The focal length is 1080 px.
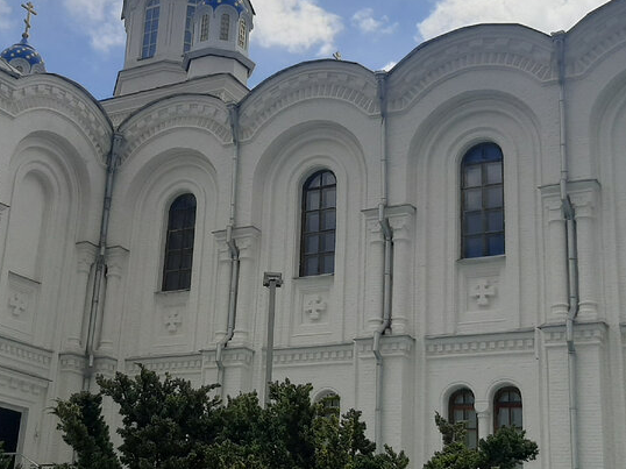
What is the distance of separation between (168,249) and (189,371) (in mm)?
3209

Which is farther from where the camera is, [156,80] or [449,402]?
[156,80]

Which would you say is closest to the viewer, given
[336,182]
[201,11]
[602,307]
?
[602,307]

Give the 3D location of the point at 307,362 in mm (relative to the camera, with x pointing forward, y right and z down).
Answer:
(22097, -116, 2605)

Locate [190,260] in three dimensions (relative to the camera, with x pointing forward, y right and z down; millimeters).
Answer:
(24823, -2833, 588)

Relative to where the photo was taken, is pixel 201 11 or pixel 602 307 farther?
pixel 201 11

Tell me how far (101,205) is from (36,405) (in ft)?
16.5

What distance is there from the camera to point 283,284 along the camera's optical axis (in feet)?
74.8

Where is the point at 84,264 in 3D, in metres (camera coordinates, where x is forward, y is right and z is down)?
(25.00, -5.33, 0.70)

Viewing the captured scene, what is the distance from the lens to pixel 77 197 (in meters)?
25.6

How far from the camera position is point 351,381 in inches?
851

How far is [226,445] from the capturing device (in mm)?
12182

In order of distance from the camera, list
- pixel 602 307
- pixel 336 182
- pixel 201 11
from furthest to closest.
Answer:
pixel 201 11
pixel 336 182
pixel 602 307

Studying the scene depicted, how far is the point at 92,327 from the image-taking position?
81.5 ft

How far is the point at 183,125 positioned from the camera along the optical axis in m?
25.3

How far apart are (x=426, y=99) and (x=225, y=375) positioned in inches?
279

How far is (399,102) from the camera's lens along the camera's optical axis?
22.7 metres

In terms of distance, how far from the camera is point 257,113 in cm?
2410

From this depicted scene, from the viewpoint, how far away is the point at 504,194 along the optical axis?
21493mm

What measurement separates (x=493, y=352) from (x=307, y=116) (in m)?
6.68

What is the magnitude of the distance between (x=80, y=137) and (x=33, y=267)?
337 centimetres

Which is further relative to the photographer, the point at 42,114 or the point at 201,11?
the point at 201,11

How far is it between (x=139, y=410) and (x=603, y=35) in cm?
1279
